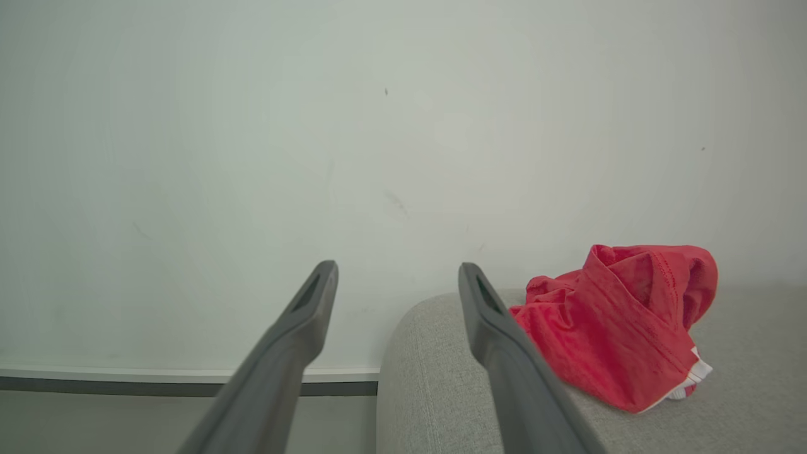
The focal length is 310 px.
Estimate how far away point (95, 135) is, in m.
0.445
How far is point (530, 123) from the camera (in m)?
0.496
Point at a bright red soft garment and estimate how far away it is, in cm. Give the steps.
Location: (606, 317)
Edge pixels: (612, 404), (614, 247)
Size in pixels = √((614 - 612)² + (404 - 247)²) = 157 px
Physical size ≈ 12.9 cm
Depth = focal length · physical size / size in pixels = 310 · 12.9 / 157 = 25.5 cm
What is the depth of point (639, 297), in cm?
23.0
